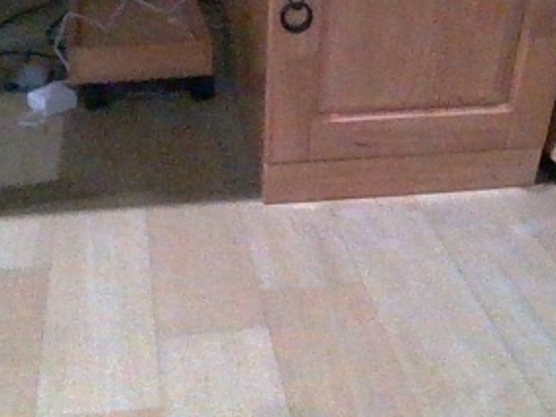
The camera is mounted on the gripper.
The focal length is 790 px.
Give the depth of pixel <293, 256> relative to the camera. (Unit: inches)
39.8 in.
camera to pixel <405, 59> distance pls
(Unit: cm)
102.2 cm.
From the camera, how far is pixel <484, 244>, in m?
1.038 m.
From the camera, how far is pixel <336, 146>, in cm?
107.4 cm.
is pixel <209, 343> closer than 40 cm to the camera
No.
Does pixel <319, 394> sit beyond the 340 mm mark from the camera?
Yes.
